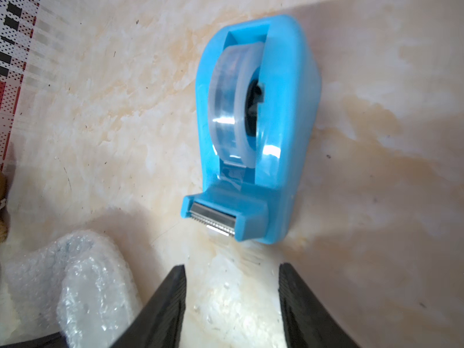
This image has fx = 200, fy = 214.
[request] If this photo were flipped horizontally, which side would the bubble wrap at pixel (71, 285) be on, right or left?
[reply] right
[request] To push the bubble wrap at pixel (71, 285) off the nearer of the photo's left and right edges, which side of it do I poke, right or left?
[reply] right
